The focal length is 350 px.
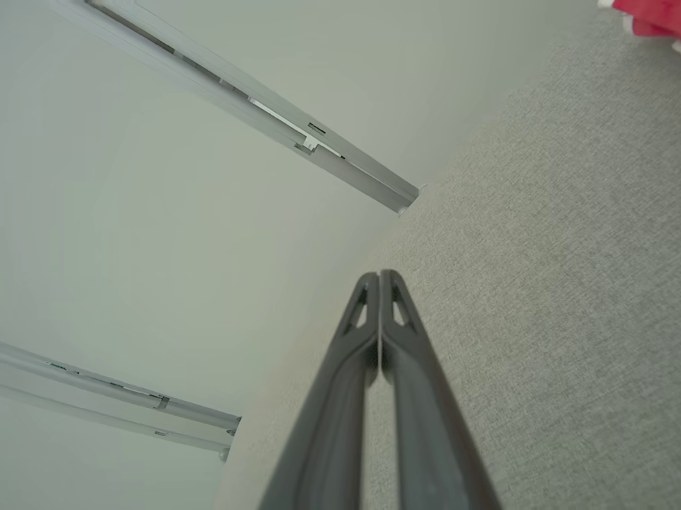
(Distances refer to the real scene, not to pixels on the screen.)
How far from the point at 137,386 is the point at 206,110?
982 millimetres

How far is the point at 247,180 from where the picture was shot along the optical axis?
752mm

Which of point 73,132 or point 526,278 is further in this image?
point 73,132

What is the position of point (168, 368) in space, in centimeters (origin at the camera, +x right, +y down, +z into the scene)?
(-54.0, 35.9, 114.3)

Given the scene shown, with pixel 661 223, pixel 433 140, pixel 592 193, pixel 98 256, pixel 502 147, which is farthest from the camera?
pixel 98 256

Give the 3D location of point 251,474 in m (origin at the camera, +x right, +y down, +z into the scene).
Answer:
(-0.115, 0.285, 0.461)

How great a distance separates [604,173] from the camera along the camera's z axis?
7.25 inches

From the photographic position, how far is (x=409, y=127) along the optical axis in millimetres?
656

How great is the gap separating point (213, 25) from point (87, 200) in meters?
0.476

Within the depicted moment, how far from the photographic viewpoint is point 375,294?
94 millimetres

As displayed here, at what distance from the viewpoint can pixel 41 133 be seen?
0.706 m

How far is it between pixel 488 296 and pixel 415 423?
0.180 metres

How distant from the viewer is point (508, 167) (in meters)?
0.267

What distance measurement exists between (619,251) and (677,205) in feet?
0.101

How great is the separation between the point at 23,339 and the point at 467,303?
136.2 centimetres

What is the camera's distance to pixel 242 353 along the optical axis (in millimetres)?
1083

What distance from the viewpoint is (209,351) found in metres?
1.084

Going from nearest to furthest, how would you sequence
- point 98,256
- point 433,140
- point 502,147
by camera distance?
point 502,147
point 433,140
point 98,256

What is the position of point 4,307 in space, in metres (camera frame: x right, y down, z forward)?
(-0.934, 0.145, 1.008)

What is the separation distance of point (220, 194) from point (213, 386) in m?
0.720

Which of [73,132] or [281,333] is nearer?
[73,132]

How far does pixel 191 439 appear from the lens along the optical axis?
1188 millimetres

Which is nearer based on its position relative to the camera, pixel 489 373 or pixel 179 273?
pixel 489 373
